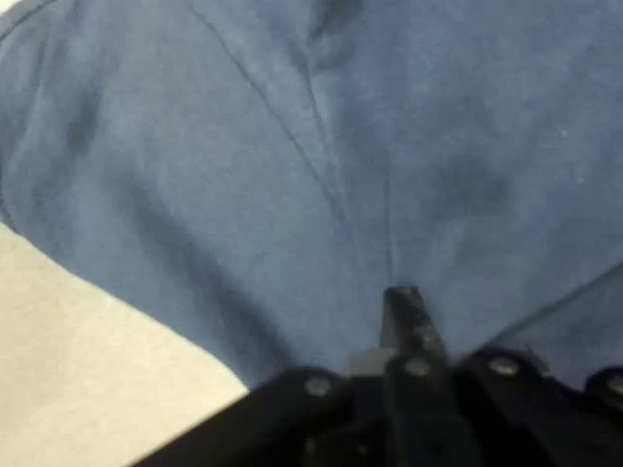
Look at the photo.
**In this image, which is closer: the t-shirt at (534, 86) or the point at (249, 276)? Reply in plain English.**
The t-shirt at (534, 86) is closer.

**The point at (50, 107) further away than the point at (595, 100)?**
Yep.

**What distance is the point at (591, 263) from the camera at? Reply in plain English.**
I'd estimate 16.5 cm.

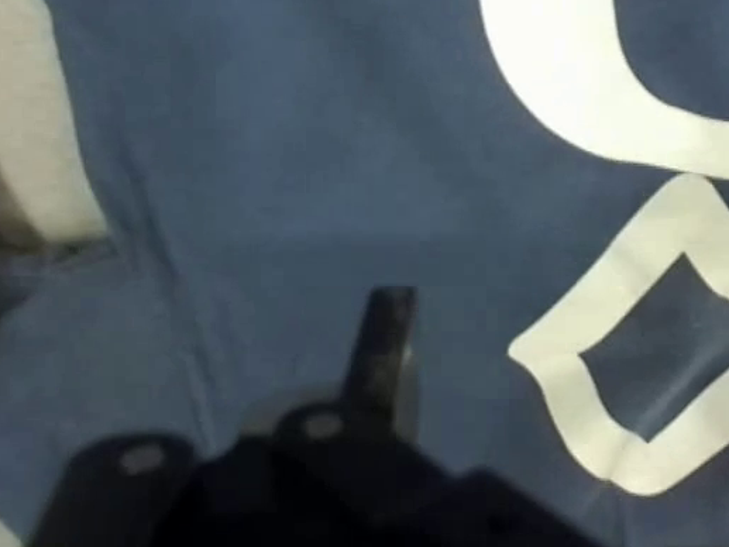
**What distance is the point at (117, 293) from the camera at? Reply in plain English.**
I'd estimate 30.5 cm.

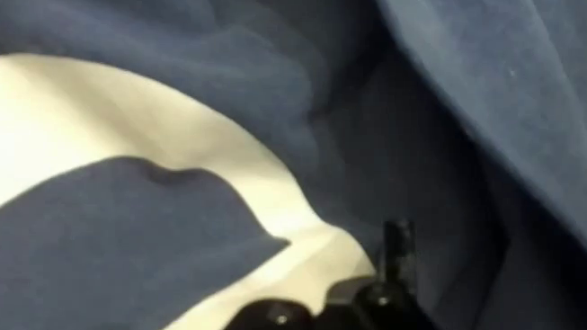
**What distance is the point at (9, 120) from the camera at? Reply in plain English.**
I'd estimate 17.2 cm.

